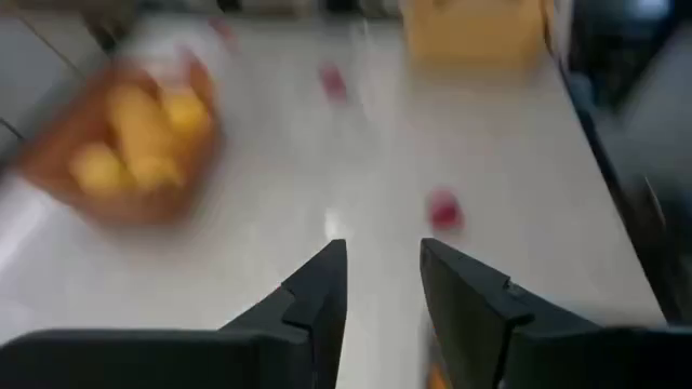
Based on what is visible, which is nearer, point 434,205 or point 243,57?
point 434,205

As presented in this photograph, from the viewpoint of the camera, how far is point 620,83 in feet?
1.970

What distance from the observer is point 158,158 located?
386mm

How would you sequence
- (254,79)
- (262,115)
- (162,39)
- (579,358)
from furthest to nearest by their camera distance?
(162,39) > (254,79) > (262,115) > (579,358)

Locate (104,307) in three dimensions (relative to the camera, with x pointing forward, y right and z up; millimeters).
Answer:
(327, -230, -103)

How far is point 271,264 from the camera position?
1.157ft

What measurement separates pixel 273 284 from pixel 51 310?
0.683 ft

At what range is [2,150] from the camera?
44.8cm

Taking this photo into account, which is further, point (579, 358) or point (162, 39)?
point (162, 39)

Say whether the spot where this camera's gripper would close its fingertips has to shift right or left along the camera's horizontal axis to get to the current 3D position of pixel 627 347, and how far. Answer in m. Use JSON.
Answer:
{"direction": "right", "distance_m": 0.019}

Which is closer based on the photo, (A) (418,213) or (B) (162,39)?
(A) (418,213)

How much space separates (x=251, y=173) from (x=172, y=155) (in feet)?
0.298

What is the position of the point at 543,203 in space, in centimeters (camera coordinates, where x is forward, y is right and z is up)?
(38.8, 21.7, -0.6)

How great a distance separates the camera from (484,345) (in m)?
0.067

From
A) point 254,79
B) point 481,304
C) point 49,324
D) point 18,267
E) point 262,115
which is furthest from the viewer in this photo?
point 254,79

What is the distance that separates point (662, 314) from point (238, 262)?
1.298 feet

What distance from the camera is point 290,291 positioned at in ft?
0.231

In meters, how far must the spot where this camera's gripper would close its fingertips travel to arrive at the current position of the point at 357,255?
0.250

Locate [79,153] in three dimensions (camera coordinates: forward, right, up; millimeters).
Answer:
(400, -311, 51)

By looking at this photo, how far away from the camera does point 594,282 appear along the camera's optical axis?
12.96 inches

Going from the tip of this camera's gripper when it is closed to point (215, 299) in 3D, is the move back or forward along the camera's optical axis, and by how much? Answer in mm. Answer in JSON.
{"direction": "forward", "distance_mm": 221}

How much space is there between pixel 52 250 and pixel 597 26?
0.850 meters

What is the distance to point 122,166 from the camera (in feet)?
1.278

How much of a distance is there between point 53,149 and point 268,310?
0.438m

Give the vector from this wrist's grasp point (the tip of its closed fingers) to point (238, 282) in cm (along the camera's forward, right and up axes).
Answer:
(23.1, -11.8, -6.3)

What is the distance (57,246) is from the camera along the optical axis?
1.208ft

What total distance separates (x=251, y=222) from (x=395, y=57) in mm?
368
